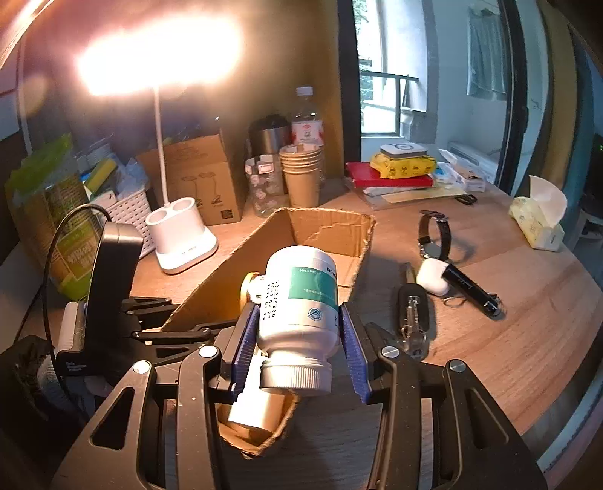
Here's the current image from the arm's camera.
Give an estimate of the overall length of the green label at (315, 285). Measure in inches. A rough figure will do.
1 inch.
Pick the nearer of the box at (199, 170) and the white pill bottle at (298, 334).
The white pill bottle.
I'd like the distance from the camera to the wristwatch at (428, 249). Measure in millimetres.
298 millimetres.
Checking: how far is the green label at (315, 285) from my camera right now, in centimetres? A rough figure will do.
11 centimetres.
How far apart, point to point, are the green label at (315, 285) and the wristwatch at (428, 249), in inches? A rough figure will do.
10 inches.
